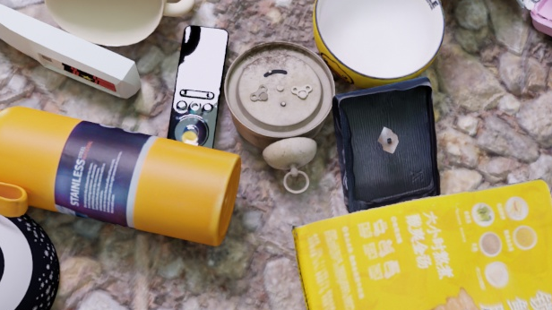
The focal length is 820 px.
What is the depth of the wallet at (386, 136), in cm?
71.4
